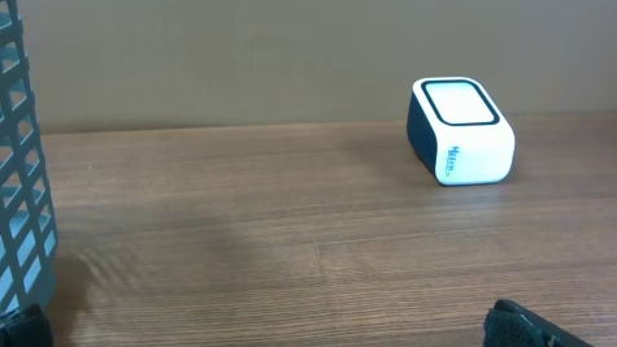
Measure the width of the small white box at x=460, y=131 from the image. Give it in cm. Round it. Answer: That'd be about 12 cm.
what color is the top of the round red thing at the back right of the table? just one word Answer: white
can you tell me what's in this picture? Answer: a small white and dark boxy object sits on a brown wood-grain surface, with part of a blue-grey lattice-sided container at the left and dark gripper tips at the bottom edge.
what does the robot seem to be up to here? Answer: it might be about to pick up the boxy object, maybe to put it in the lattice container, but nothing is being held yet.
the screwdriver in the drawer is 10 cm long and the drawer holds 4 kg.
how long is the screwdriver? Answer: 10 cm
